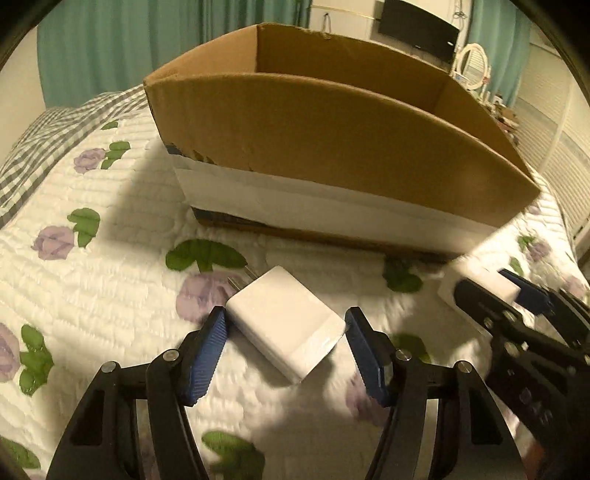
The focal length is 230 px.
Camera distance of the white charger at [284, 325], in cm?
It's roughly 10.2 centimeters from the lens.

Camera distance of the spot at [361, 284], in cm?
It's roughly 14.4 centimeters from the lens.

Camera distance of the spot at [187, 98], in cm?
It's roughly 6.5 centimeters from the lens.

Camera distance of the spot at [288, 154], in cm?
It's roughly 8.5 centimeters from the lens.

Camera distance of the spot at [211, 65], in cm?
It's roughly 9.9 centimeters from the lens.

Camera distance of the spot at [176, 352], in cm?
It's roughly 7.5 centimeters from the lens.

